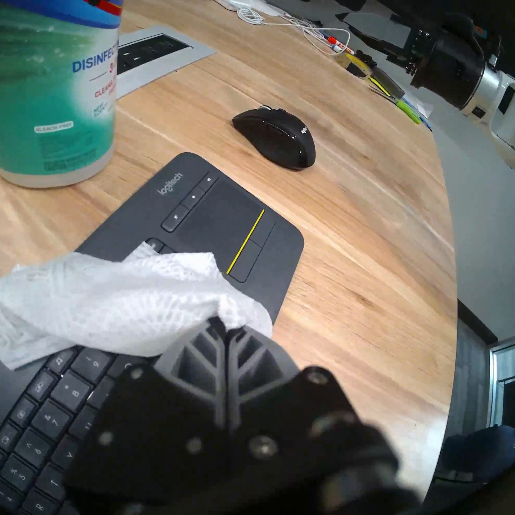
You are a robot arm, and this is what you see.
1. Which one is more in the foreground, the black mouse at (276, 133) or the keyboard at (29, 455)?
The keyboard is nearer.
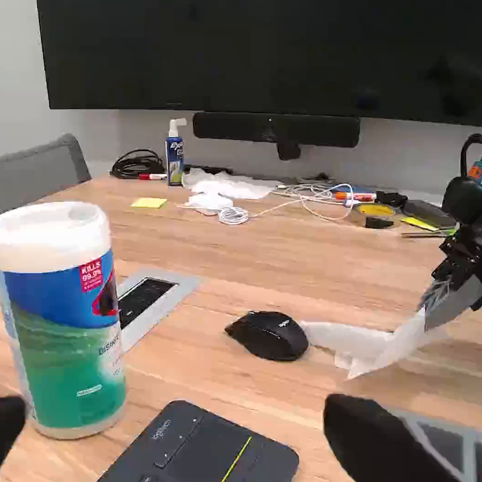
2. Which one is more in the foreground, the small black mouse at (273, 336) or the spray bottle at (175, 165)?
The small black mouse is nearer.
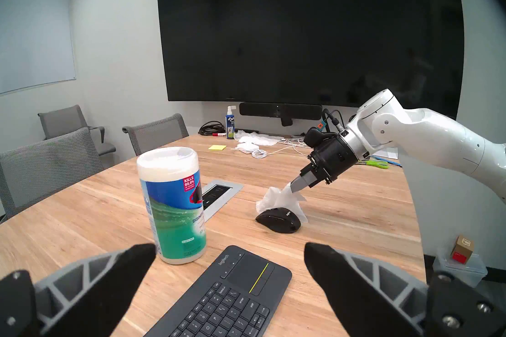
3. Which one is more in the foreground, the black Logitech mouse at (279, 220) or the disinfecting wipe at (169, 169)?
The disinfecting wipe is nearer.
